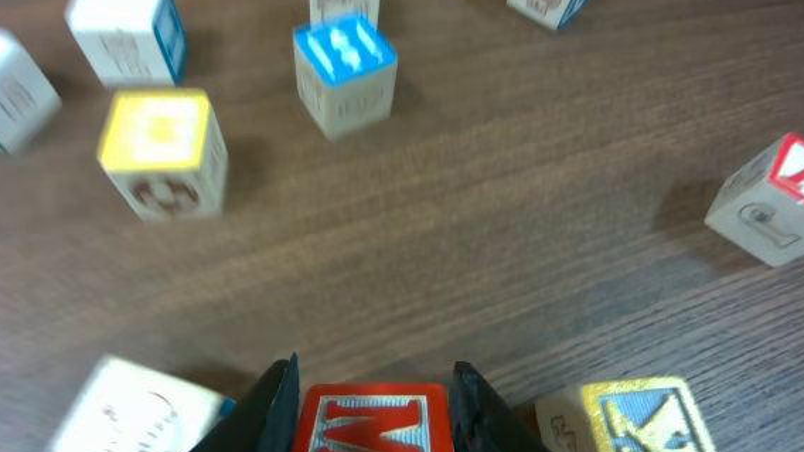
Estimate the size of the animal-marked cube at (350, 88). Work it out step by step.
Actual size ≈ 4.3 cm
Edge pixels: (333, 20), (361, 127)
Apparent size = sqrt((361 - 333)^2 + (127 - 20)^2) = 111 px
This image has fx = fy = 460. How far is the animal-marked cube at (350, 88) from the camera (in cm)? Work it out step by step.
Depth = focal length * actual size / apparent size = 460 * 4.3 / 111 = 17.8 cm
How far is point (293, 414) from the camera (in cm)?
8.9
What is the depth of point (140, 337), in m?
0.145
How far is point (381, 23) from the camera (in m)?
0.231
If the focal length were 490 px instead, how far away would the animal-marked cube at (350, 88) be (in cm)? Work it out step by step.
Depth = focal length * actual size / apparent size = 490 * 4.3 / 111 = 19.0 cm
